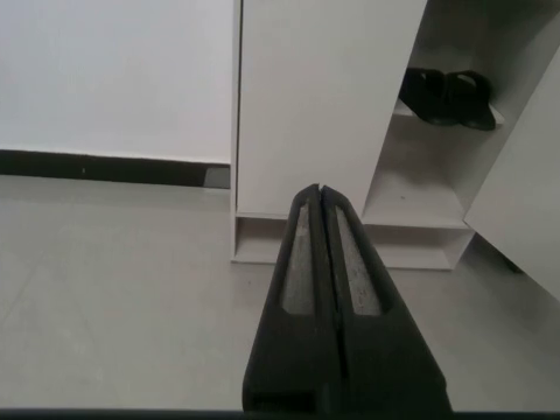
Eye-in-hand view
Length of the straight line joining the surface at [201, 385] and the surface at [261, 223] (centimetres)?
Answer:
Roughly 42.6 centimetres in a straight line.
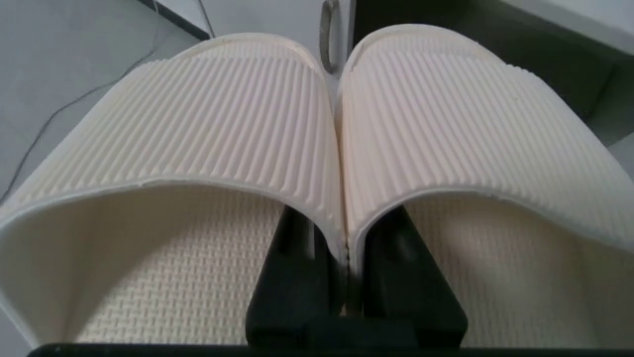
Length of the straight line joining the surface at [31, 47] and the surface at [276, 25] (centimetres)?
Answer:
Roughly 166.2 centimetres in a straight line.
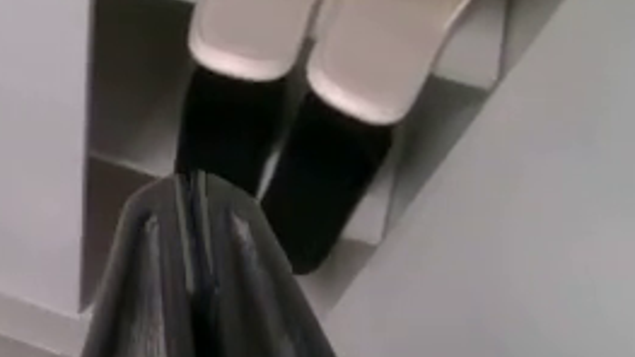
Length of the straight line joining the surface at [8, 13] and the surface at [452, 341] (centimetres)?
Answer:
Roughly 39.0 centimetres in a straight line.
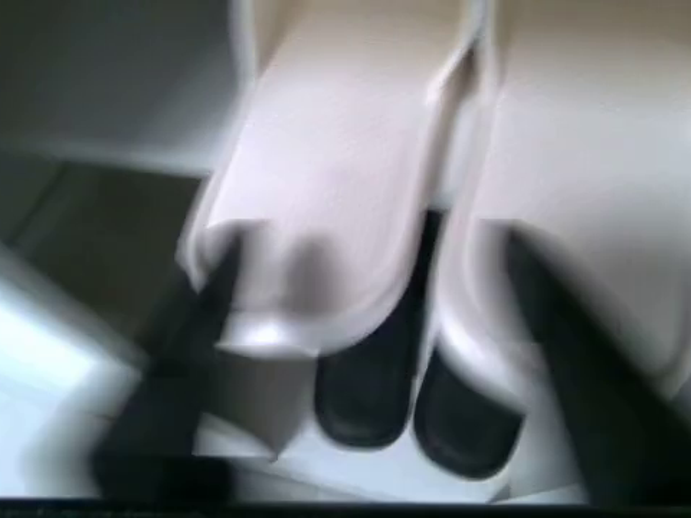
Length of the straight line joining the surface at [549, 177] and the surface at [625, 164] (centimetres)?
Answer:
Roughly 2.5 centimetres in a straight line.
